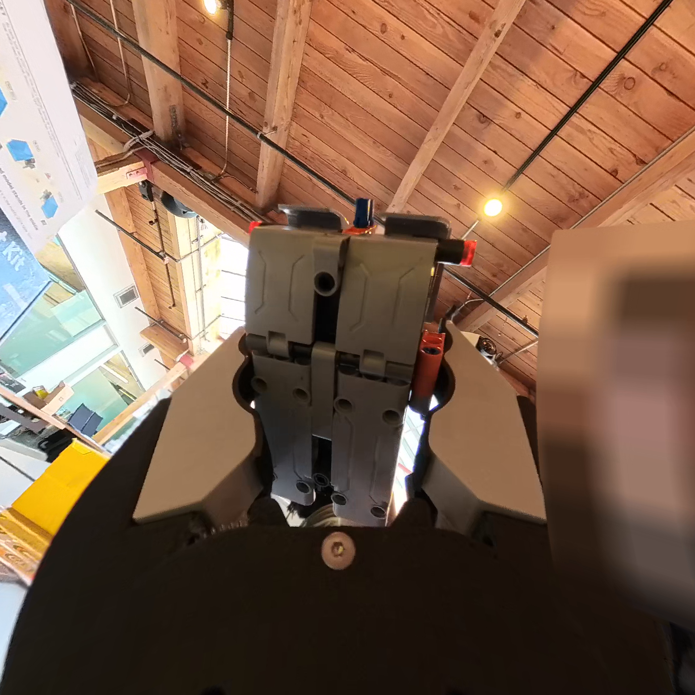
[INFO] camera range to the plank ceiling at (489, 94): 190 centimeters
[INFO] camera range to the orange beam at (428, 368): 9 centimeters
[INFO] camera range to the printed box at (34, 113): 35 centimeters
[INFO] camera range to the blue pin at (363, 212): 10 centimeters
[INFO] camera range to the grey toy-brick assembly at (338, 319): 9 centimeters
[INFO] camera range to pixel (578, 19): 155 centimeters
